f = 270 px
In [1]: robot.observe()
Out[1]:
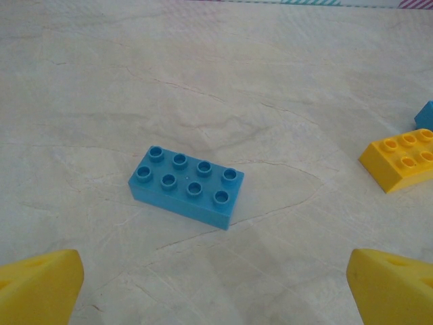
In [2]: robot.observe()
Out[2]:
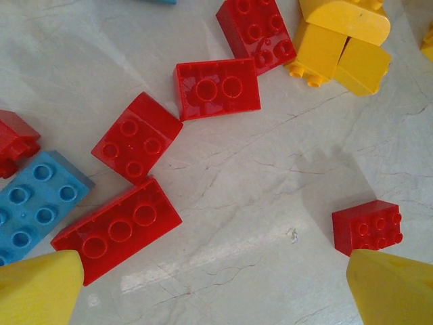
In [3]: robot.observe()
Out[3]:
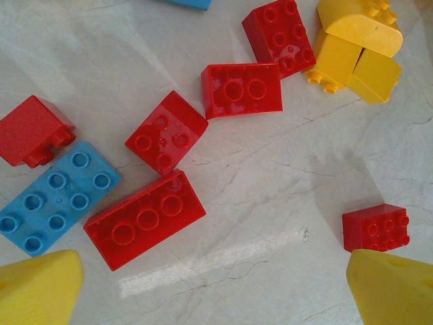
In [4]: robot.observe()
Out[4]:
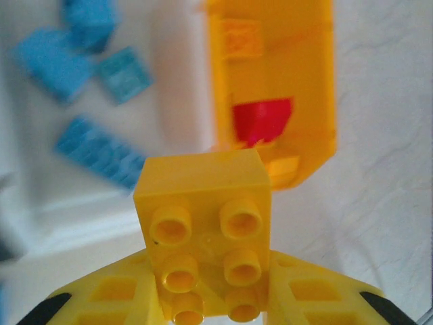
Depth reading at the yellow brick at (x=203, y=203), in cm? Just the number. 6.3
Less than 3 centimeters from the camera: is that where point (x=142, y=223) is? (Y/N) N.
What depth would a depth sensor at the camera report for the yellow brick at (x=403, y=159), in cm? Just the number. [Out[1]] 16.9
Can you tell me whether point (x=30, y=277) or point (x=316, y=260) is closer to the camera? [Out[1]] point (x=30, y=277)
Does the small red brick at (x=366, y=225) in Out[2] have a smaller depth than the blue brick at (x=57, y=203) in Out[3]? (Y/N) N.
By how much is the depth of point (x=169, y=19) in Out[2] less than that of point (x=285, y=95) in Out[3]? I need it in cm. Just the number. 3.3
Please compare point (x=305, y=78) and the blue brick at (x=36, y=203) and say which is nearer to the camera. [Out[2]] blue brick at (x=36, y=203)
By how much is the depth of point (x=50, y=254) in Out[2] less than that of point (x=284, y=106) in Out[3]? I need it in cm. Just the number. 11.5
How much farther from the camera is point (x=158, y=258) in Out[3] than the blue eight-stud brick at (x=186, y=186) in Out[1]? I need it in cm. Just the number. 2.9
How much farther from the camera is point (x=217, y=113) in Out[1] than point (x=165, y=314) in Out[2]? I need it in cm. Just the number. 3.9
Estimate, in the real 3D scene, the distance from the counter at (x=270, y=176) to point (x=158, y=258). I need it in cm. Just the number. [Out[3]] 9.9
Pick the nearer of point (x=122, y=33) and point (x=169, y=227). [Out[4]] point (x=169, y=227)
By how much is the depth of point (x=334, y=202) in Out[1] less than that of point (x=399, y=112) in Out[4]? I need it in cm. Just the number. 24.4
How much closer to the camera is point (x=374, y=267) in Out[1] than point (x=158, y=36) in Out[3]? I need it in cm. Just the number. 9.2
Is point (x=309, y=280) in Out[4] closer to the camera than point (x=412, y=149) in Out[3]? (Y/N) Y.
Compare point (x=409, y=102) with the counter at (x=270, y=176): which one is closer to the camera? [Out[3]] counter at (x=270, y=176)
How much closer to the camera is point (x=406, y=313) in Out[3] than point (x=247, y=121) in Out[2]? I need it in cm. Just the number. 11.9
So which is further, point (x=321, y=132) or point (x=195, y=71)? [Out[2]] point (x=321, y=132)
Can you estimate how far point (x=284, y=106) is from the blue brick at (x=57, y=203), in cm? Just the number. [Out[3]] 16.3
